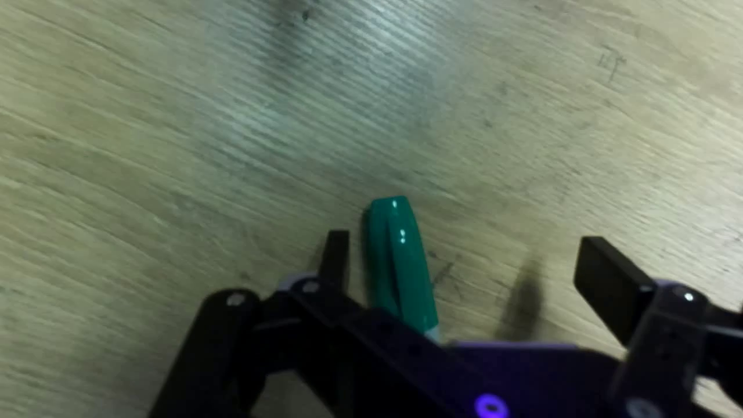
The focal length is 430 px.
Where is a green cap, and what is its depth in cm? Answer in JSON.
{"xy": [401, 261], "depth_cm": 16.2}
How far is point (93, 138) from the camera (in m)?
0.154
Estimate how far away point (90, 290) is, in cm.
15.1
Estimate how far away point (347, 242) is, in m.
0.147
